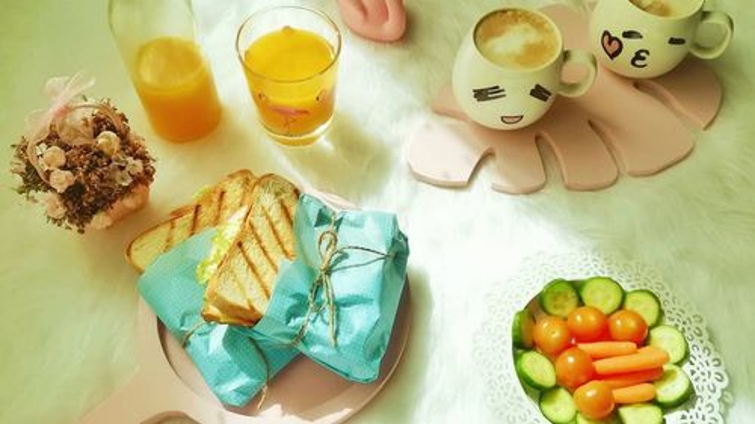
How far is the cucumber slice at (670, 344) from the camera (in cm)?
73.8
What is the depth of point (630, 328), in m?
0.74
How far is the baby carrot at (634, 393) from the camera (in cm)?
71.0
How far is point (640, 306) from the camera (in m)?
0.76
